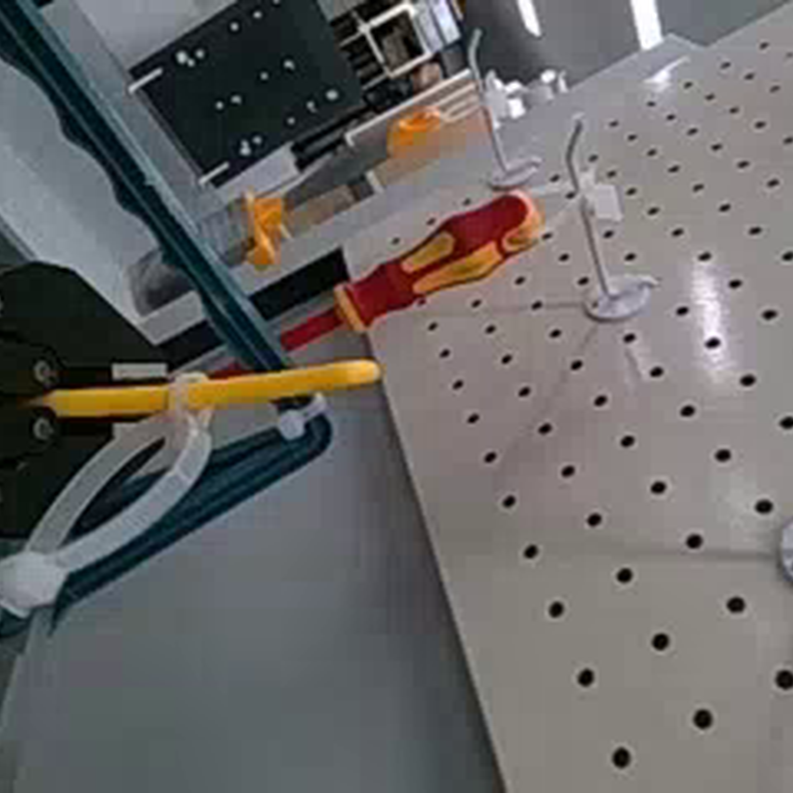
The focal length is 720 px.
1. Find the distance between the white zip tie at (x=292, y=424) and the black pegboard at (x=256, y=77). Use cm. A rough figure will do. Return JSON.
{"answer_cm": 454}
